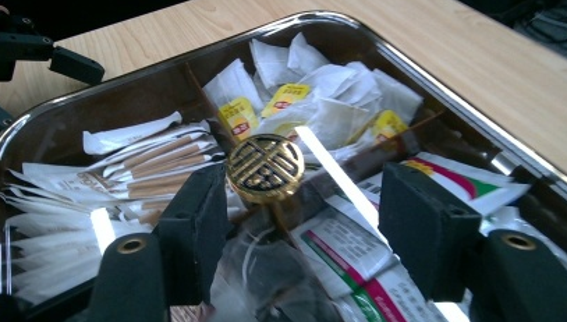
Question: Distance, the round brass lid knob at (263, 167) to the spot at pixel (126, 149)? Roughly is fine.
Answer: 12 centimeters

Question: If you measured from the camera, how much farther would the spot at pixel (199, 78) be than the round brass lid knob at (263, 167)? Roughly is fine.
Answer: 9 centimeters

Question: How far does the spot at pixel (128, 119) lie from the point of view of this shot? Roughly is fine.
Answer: 22 centimeters

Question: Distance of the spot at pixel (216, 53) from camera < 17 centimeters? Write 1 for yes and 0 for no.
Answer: 0

